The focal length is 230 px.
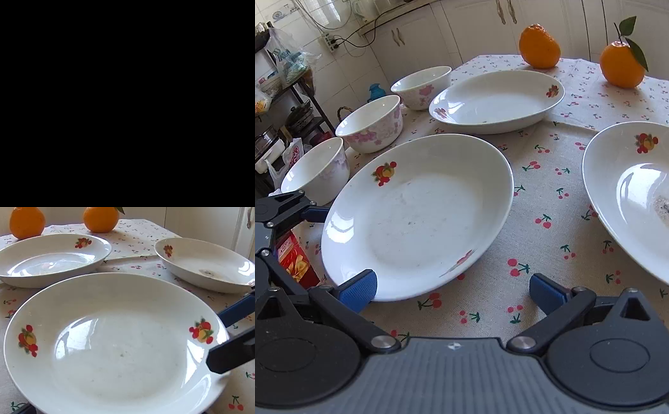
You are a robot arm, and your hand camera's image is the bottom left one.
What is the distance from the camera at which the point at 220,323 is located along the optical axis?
0.185 m

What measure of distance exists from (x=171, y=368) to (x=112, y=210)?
1.343 feet

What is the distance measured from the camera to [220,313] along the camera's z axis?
0.227 meters

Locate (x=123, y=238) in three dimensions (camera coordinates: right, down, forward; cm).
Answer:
(-0.6, -15.9, 47.6)

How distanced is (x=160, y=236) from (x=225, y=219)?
0.592m

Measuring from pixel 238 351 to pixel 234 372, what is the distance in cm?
7.0

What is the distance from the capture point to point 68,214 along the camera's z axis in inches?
42.18

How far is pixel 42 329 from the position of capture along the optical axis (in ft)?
0.627

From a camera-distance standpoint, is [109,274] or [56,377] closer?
[56,377]

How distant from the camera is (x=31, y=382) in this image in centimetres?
13.1

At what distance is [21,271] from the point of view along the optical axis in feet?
1.040

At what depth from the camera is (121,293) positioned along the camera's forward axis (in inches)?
9.45

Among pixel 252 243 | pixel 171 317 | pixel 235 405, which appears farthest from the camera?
pixel 252 243

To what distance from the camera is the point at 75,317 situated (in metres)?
0.217

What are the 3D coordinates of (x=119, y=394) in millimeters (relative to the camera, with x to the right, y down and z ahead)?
(-5, 60, 152)

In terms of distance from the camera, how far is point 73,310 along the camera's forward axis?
220mm

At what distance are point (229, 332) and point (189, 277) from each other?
9.0 cm

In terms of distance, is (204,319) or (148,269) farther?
(148,269)

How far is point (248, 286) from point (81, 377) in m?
0.247

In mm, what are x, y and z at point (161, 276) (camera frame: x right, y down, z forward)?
(51, -51, 328)

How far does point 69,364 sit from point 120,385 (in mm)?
45

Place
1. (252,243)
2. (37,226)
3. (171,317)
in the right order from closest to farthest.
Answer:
(171,317) → (37,226) → (252,243)

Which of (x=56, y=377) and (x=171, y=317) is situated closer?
(x=56, y=377)
